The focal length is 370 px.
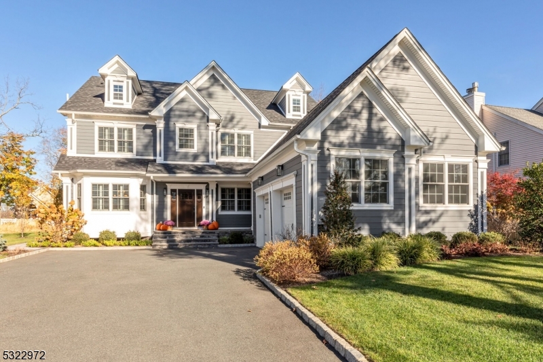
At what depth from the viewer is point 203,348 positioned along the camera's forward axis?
4.86 meters

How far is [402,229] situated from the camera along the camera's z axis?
12.1 metres

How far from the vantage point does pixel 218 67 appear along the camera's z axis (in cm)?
2091

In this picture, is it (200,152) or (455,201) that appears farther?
(200,152)

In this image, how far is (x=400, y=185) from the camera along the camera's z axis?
40.0 ft

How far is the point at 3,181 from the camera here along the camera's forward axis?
15.7 m

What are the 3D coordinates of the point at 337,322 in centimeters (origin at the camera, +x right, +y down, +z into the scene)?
(97, 206, 534)

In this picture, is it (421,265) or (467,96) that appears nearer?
(421,265)

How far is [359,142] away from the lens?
38.8 ft

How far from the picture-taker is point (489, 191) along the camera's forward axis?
1741 centimetres

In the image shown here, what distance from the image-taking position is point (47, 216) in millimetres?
17312

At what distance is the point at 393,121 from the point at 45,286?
1104 cm

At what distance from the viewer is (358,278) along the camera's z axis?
26.7 feet

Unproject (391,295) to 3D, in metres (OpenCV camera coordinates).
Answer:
(2.19, 2.07, 6.63)

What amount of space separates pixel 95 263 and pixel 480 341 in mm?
11576

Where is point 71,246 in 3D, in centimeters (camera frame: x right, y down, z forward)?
(-941, 310, 1720)

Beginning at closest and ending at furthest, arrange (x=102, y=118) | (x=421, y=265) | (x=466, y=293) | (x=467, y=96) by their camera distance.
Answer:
1. (x=466, y=293)
2. (x=421, y=265)
3. (x=102, y=118)
4. (x=467, y=96)

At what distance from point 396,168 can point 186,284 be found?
763 centimetres

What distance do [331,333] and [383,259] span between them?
178 inches

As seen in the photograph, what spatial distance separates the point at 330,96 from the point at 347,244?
5964 millimetres

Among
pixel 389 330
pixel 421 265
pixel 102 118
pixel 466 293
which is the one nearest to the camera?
pixel 389 330

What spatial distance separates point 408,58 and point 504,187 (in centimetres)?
811

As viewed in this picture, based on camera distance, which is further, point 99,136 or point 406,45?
point 99,136
